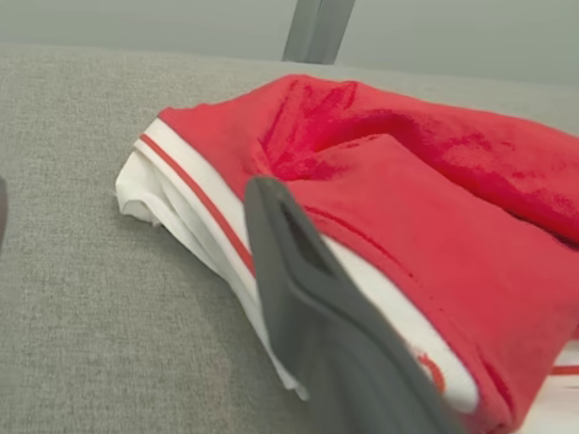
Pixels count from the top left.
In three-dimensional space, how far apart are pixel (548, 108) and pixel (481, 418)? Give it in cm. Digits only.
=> 38.5
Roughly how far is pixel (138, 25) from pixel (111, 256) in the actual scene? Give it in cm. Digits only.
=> 53.3
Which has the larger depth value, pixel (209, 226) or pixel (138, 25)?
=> pixel (138, 25)
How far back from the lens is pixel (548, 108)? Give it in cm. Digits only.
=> 50.5
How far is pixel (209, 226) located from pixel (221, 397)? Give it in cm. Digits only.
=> 6.2
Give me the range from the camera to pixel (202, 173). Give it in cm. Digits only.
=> 25.6
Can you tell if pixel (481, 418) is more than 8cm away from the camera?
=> yep
